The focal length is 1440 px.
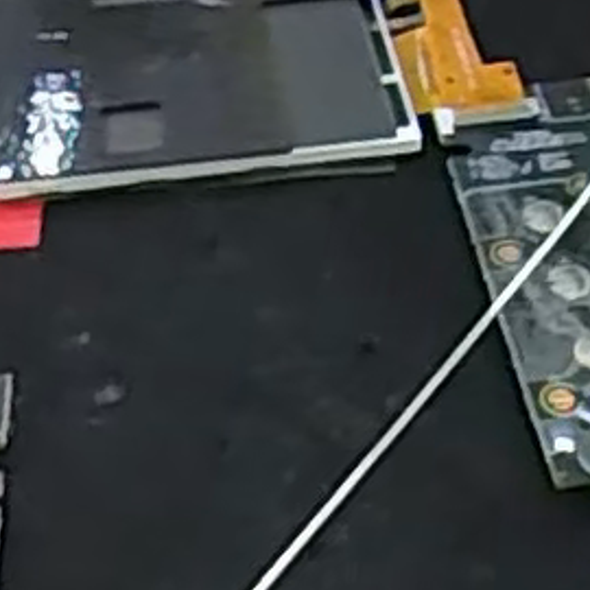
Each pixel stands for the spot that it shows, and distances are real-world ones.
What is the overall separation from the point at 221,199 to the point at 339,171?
0.058 feet

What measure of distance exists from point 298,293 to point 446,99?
0.043 meters

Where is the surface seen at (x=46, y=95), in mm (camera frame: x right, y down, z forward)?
(-37, -30, 215)

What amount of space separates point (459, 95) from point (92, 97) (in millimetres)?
55

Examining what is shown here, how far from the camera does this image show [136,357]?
0.187 meters

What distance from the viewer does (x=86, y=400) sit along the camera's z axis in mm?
183

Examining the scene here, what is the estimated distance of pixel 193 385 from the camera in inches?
7.24

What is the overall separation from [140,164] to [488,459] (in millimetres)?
69

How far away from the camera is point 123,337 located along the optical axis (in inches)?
7.45

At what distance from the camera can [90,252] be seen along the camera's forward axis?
20.2cm

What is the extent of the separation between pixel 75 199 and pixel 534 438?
0.076m

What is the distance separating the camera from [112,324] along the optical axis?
191 mm

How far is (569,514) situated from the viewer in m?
0.164

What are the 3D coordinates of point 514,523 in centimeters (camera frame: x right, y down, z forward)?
(2.5, 2.6, 16.5)

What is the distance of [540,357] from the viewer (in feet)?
0.578

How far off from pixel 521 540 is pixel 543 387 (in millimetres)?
20

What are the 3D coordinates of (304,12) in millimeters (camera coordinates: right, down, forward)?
(1, -45, 228)

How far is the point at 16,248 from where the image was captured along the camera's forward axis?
20.2 centimetres
